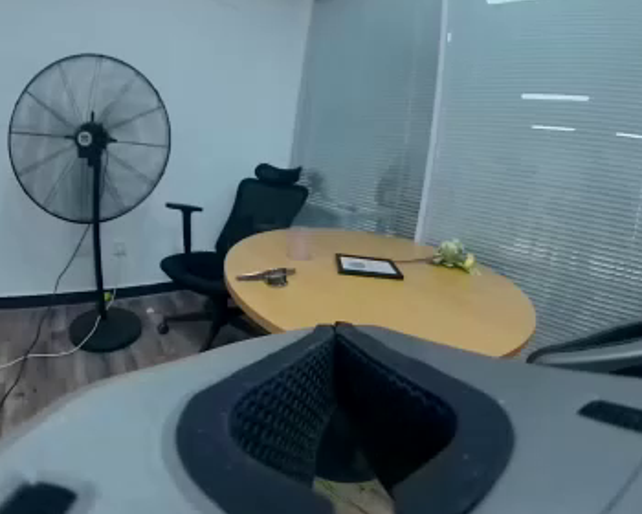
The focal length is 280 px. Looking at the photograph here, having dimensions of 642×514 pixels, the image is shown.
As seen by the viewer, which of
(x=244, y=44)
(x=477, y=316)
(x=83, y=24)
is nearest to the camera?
(x=477, y=316)

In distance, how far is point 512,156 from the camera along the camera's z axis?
3.112ft

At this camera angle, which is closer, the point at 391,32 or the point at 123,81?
the point at 123,81

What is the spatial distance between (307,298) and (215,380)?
1.936 ft

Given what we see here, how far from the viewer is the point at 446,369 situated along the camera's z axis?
3.03 inches

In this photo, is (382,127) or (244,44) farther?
(244,44)

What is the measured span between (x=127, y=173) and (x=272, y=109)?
1165 millimetres

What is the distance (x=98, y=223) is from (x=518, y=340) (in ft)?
5.488

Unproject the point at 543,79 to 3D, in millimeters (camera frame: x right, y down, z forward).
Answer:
(912, -653, 775)

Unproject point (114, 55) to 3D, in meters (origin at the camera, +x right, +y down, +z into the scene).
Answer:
(-1.197, -1.059, 1.074)

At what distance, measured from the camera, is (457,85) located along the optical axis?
102.9 cm

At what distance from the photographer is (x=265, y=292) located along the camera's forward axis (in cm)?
65.5

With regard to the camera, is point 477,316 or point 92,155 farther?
point 92,155

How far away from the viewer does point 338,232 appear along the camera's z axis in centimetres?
130.0

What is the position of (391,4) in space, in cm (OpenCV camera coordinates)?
(41.9, -141.6, 113.5)

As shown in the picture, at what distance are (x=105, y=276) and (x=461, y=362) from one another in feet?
6.729

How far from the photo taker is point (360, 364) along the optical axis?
9.7cm

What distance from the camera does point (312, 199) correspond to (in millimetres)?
1826

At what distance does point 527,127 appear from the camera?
87.8cm

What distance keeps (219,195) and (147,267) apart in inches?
27.28

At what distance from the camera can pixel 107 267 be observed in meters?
1.549

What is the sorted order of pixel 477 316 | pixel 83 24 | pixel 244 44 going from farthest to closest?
1. pixel 244 44
2. pixel 83 24
3. pixel 477 316

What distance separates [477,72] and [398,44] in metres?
0.496
